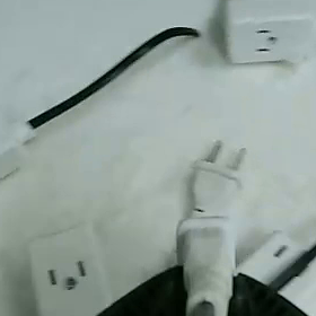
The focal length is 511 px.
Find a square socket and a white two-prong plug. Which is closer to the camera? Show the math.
Square socket: at (67, 270), depth: about 21.6 cm
White two-prong plug: at (210, 192), depth: about 25.0 cm
Compare the depths: 21.6 < 25.0
Closer to the camera: square socket
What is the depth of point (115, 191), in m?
0.253
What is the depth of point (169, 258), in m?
0.232
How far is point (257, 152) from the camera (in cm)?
26.6
